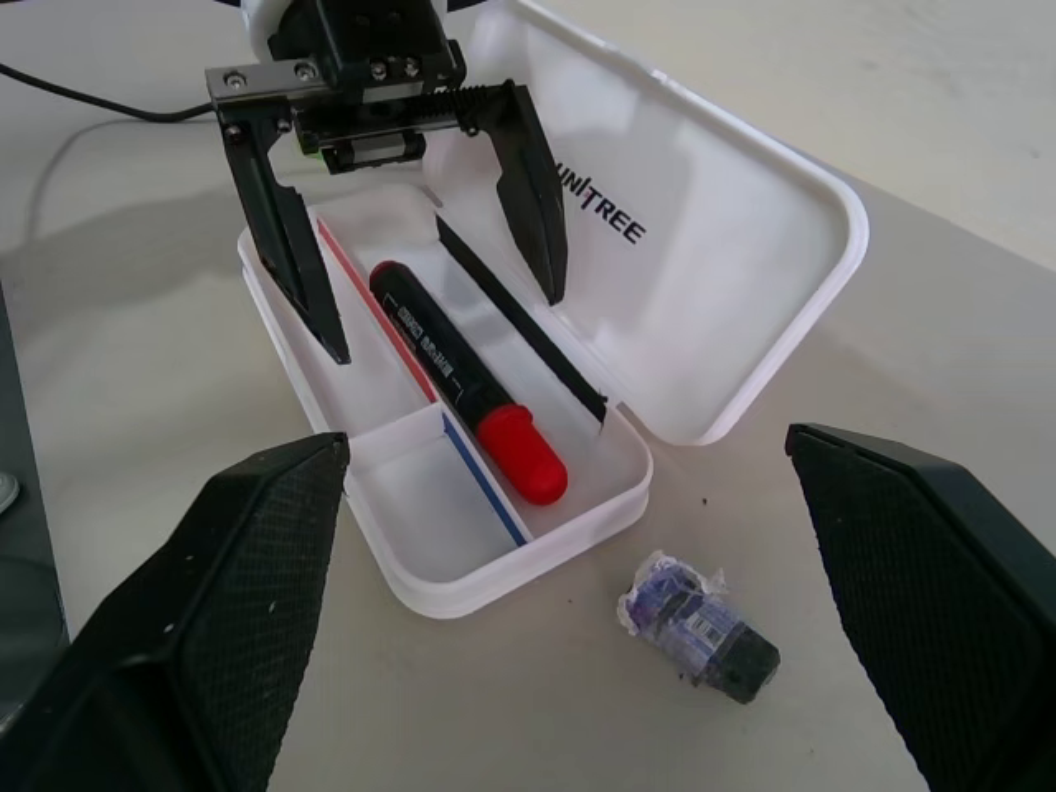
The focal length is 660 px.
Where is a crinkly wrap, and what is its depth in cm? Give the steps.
Location: (703, 624)
Endpoints: (672, 662), (726, 598)
Apparent span = √((726 − 672)² + (662 − 598)²) = 84 px
Actual span ≈ 2.2 cm
Distance = focal length × actual span ÷ apparent span = 660 × 2.2 ÷ 84 = 17.3 cm
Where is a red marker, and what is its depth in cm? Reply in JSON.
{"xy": [469, 405], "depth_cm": 22.1}
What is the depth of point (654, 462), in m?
0.22
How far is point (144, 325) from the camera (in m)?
0.27
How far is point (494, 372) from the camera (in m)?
0.25
